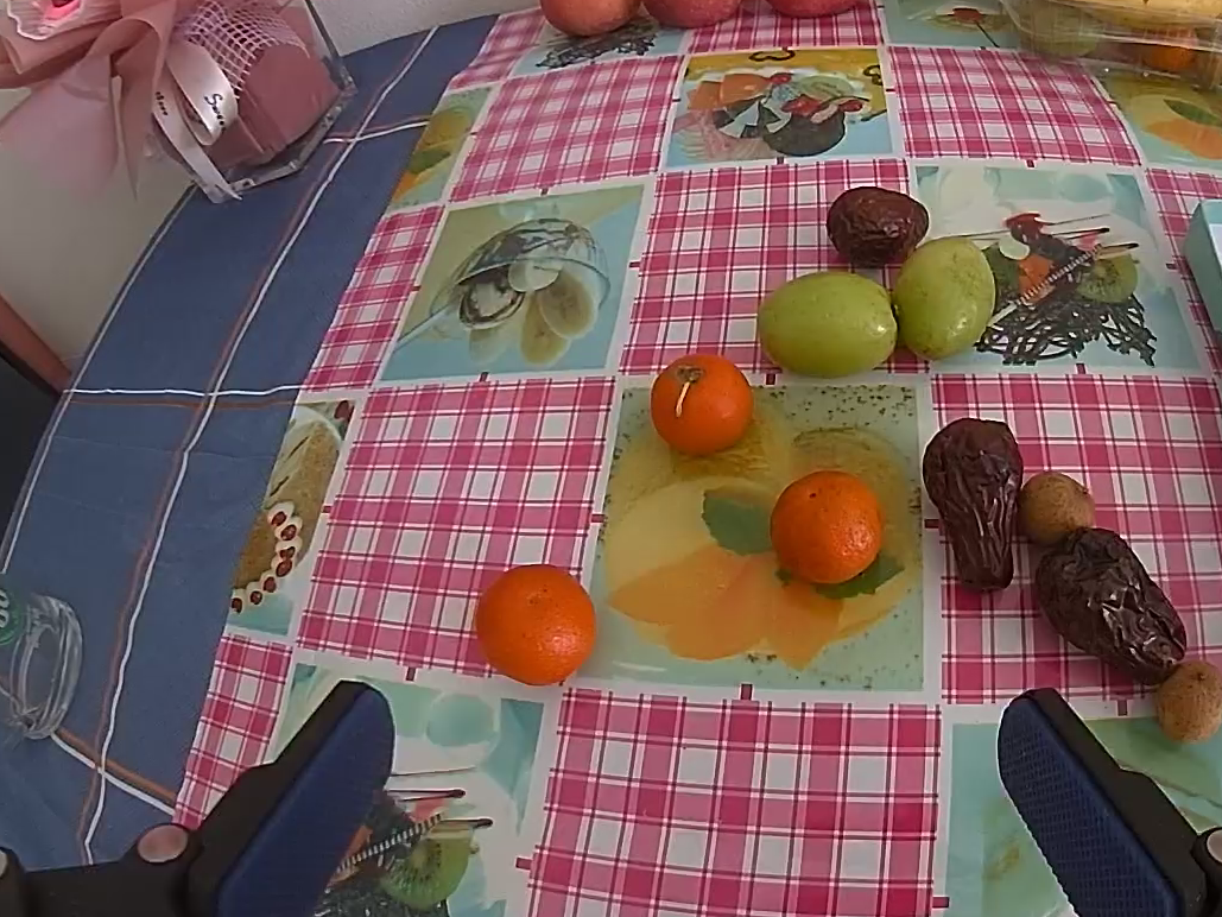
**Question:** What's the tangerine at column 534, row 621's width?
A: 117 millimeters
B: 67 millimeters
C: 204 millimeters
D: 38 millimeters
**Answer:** D: 38 millimeters

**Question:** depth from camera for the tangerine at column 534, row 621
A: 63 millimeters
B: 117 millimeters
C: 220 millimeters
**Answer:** C: 220 millimeters

